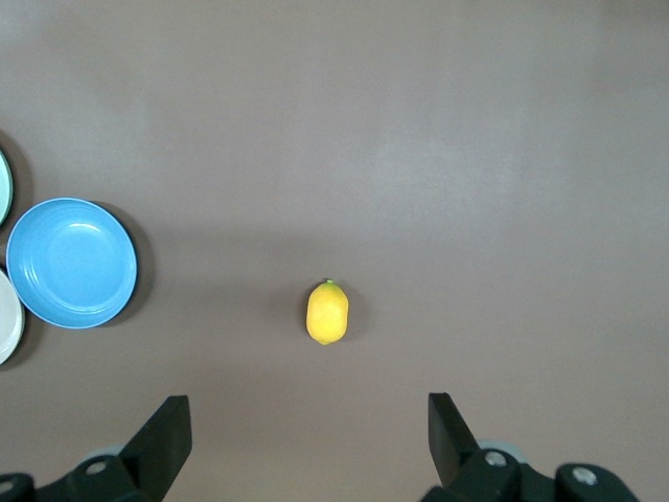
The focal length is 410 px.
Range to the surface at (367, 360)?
627 mm
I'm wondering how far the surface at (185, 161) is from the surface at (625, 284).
681 mm
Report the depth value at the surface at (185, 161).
603 mm
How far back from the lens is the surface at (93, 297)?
623 mm
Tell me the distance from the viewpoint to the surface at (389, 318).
618 mm
